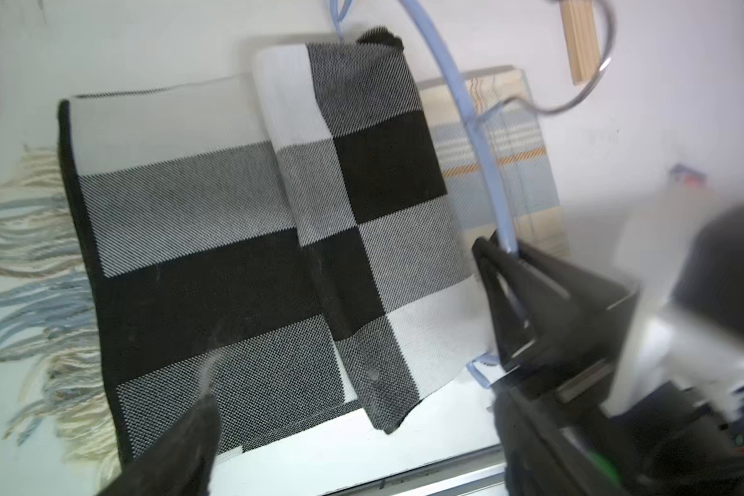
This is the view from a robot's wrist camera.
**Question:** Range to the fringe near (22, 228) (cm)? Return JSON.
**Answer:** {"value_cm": 26.6}

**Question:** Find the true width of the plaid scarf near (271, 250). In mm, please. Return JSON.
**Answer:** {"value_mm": 301}

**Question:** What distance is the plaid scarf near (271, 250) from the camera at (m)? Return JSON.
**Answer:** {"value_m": 0.278}

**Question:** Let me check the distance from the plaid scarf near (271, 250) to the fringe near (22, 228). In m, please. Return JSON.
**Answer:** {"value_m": 0.206}

